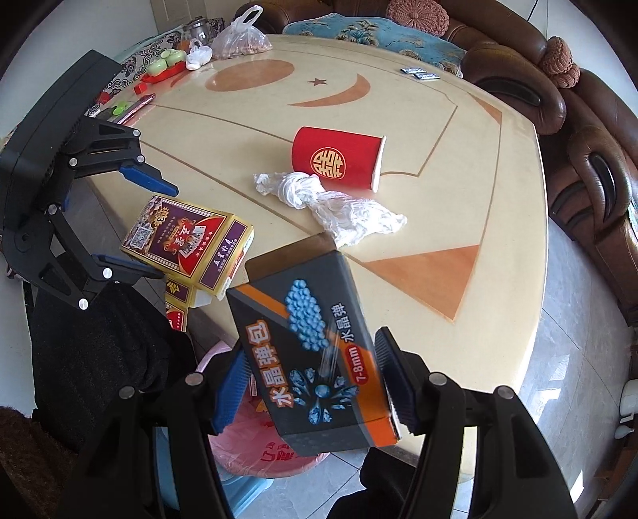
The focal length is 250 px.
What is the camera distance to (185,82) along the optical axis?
41.9 centimetres

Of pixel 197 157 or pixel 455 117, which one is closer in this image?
pixel 197 157

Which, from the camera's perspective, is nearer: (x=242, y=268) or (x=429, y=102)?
(x=242, y=268)

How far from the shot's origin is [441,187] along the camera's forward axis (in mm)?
254

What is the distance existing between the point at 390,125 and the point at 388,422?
357 millimetres

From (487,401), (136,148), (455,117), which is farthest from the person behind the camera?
(455,117)

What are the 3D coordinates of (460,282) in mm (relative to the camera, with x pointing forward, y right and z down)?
(207, 140, 12)

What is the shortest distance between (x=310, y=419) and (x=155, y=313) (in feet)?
1.53

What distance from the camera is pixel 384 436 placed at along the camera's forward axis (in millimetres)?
86

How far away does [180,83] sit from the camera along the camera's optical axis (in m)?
0.42

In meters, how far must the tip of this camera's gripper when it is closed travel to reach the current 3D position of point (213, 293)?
0.07

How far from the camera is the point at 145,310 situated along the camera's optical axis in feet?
1.22

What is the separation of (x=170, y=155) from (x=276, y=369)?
35.2 cm

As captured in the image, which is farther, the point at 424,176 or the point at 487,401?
the point at 424,176

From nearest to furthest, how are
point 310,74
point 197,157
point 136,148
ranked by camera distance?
1. point 136,148
2. point 197,157
3. point 310,74

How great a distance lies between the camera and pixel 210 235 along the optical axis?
160mm

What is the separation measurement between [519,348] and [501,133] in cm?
40.7

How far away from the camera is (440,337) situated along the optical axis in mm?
189

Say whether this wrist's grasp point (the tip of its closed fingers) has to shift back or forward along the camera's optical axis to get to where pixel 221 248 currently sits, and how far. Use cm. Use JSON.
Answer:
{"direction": "forward", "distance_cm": 2.9}

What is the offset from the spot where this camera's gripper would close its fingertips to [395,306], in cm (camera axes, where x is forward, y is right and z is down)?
(7.2, 6.7, -0.5)

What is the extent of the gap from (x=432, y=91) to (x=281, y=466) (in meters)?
0.76

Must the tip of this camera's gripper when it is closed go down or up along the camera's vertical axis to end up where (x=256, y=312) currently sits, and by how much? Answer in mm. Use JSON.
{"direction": "up", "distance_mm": 20}

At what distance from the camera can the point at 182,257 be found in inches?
5.95

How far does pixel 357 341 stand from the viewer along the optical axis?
86 mm

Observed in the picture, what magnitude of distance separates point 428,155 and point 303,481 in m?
0.77

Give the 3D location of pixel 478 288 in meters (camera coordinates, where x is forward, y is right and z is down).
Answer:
(0.205, 0.162, 0.018)

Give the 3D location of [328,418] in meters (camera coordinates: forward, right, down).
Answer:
(0.086, 0.005, 0.060)
